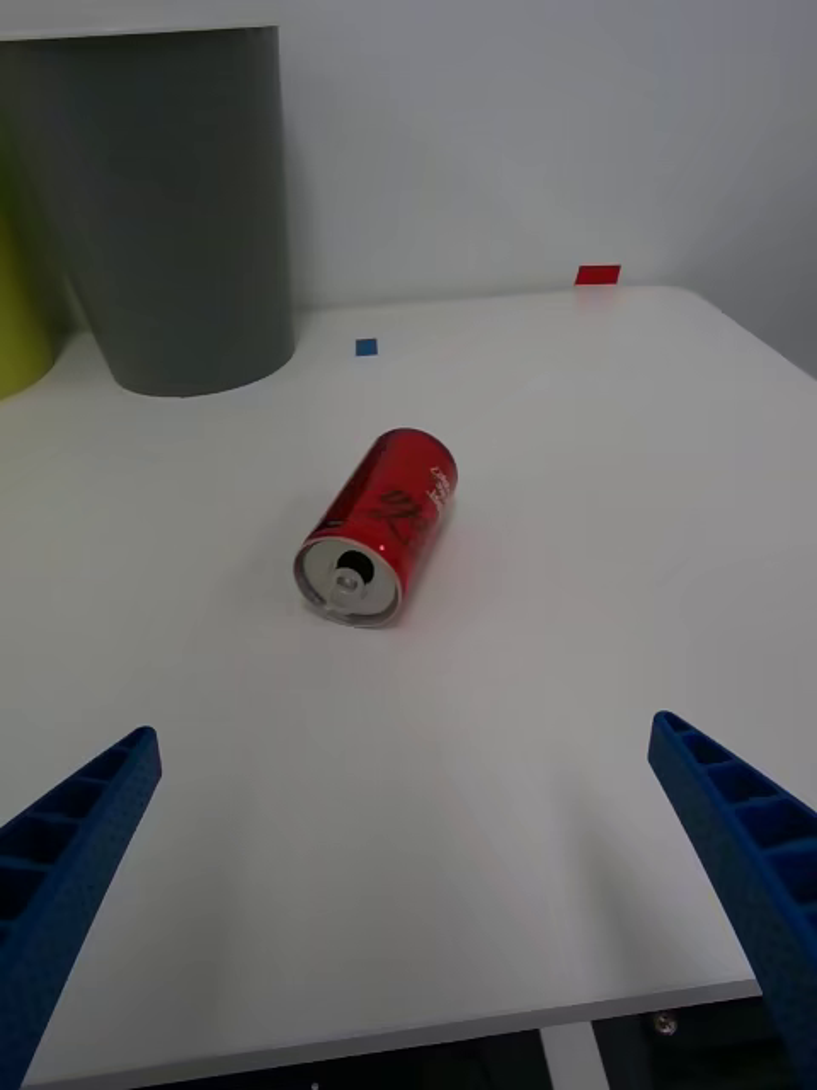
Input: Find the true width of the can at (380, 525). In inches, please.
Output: 2 inches
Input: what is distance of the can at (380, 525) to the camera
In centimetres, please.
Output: 30 centimetres
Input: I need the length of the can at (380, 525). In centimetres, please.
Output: 11 centimetres
